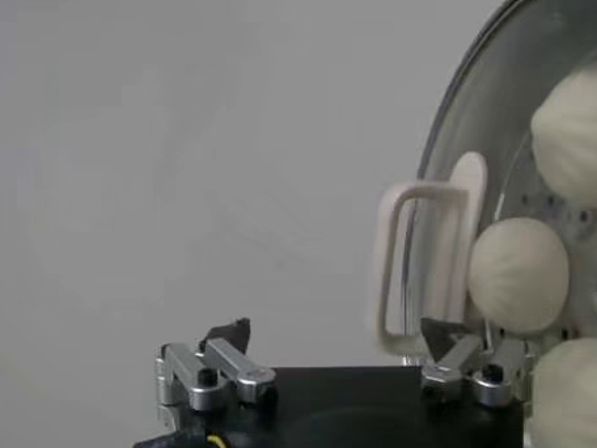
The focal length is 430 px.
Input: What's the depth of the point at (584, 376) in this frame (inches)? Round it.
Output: 8 in
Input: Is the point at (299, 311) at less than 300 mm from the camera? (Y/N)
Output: N
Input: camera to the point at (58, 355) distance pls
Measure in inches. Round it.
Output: 21 in
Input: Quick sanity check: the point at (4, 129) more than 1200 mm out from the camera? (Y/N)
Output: N
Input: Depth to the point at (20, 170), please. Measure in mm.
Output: 519 mm
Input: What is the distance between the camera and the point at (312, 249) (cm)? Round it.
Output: 54 cm
